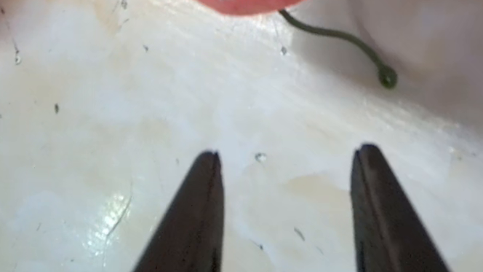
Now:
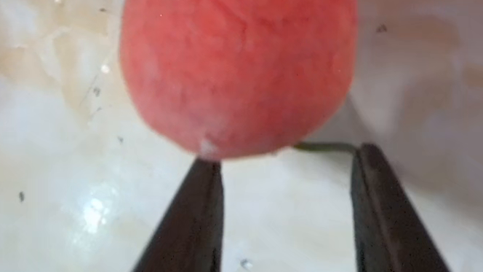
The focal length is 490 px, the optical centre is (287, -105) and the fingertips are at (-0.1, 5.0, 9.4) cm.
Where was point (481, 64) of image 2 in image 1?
out of view
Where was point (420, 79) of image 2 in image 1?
out of view
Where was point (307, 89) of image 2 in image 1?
out of view
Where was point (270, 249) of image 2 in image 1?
[282, 141]
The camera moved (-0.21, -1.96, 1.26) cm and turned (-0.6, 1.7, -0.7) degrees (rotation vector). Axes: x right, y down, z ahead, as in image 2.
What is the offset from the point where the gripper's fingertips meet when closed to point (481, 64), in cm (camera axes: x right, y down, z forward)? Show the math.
Match in image 1: out of view, so can't triangulate
Depth ≈ 9.6 cm
Right of the camera ≈ 3.8 cm
Down from the camera ≈ 3.1 cm
From the fingertips = (right, down, depth) - fingertips = (3.8, 3.1, 9.6) - (-0.1, 5.0, 9.4) = (3.9, -1.9, 0.2) cm
If I closed now, would that point be between the fingertips? maybe
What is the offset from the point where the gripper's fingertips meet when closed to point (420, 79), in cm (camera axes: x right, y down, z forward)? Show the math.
Match in image 1: out of view, so can't triangulate
Depth ≈ 10.0 cm
Right of the camera ≈ 2.7 cm
Down from the camera ≈ 3.5 cm
From the fingertips = (right, down, depth) - fingertips = (2.7, 3.5, 10.0) - (-0.1, 5.0, 9.4) = (2.8, -1.5, 0.6) cm
If I closed now, would that point be between the fingertips? maybe
